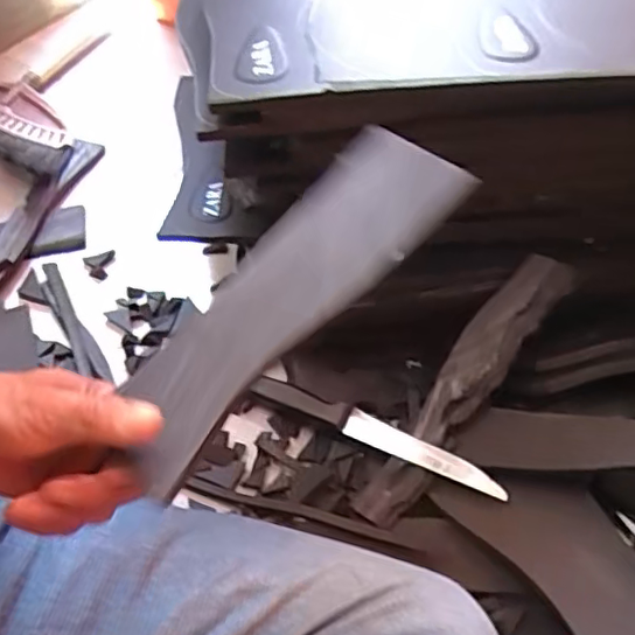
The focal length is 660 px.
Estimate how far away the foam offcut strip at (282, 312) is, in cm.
36.0
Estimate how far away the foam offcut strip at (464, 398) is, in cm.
54.9
